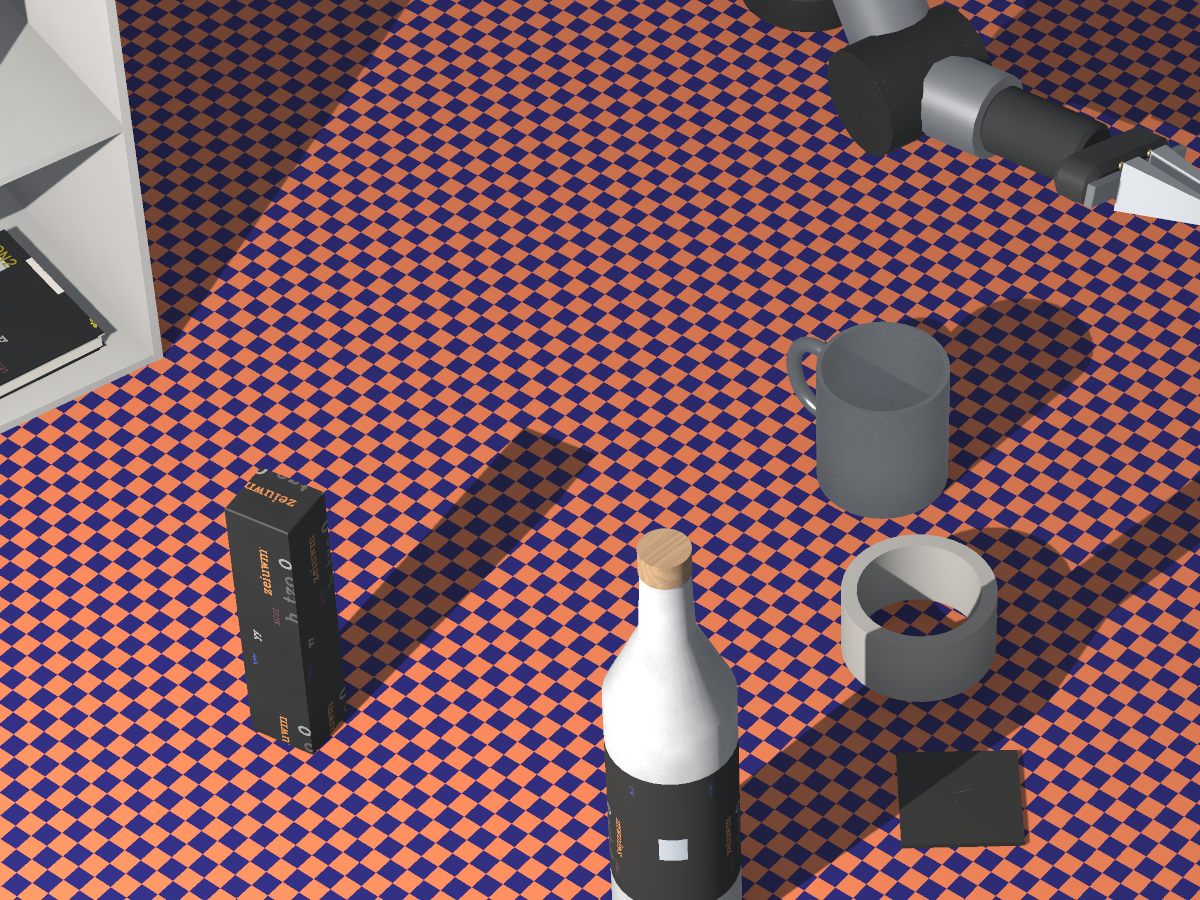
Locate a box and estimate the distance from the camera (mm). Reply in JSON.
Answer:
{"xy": [287, 609], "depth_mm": 2889}

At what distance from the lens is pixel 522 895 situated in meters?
2.892

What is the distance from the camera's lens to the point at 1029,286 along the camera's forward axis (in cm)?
324.6

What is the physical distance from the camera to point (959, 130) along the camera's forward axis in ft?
10.392

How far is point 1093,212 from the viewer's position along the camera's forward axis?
3295 millimetres

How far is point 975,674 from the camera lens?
2991 millimetres

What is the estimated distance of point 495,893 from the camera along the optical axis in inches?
113.91

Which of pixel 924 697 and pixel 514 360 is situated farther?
pixel 514 360

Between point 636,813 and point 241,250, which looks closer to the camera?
point 636,813

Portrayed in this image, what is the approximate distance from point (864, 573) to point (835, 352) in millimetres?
161

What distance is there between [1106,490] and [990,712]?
204mm

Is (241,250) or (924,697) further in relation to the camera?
(241,250)

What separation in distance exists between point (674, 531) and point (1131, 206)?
556mm

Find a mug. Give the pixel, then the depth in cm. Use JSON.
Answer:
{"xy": [878, 417], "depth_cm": 303.7}

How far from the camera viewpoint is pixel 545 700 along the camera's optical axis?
3000mm

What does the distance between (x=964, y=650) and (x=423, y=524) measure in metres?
0.368

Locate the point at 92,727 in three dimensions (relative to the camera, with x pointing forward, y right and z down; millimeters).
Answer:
(2998, -309, 169)

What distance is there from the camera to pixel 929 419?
305.3 centimetres

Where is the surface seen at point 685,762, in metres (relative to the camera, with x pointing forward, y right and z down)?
(2.738, 0.048, 0.174)
